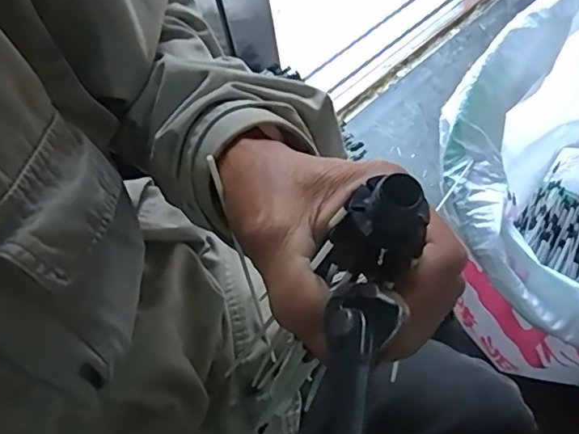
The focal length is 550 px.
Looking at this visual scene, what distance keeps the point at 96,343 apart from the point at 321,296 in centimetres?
12.8

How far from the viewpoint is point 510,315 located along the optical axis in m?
0.734

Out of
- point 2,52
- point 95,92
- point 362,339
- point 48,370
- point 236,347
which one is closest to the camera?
point 362,339

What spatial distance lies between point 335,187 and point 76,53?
14.1 cm

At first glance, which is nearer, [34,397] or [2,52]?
[2,52]

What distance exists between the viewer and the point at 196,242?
1.459ft

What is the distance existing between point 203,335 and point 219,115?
19.8cm

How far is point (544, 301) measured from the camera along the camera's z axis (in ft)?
1.673

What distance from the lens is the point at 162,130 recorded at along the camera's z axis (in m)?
0.275

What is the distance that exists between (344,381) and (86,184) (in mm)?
144

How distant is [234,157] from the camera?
0.810 feet

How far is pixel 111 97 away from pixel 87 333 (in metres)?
0.114

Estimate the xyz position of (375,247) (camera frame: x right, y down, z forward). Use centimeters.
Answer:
(2.6, 0.9, 15.9)

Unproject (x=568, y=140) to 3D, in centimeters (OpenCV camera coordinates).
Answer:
(47.1, -12.8, 89.1)

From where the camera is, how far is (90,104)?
282 millimetres

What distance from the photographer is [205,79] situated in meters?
0.275

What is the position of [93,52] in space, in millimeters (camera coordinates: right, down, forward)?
(-87, -74, 273)

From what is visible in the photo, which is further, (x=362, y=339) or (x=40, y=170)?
(x=40, y=170)

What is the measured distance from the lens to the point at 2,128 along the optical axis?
0.215 meters

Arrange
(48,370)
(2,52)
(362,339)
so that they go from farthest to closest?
(48,370) > (2,52) > (362,339)

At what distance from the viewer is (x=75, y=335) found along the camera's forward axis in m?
0.250

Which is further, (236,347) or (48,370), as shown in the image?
(236,347)
